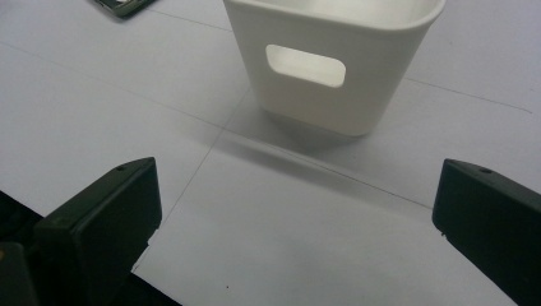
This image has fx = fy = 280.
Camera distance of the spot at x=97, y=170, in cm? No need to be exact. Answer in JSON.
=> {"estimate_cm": 20}
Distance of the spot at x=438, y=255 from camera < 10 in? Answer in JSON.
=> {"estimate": true}
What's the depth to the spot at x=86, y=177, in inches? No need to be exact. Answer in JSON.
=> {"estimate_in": 8}
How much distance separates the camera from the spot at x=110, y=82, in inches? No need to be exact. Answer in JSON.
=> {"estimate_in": 9}
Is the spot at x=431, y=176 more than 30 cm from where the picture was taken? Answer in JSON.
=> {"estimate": false}
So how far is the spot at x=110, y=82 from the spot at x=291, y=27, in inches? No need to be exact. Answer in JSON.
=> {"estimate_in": 7}
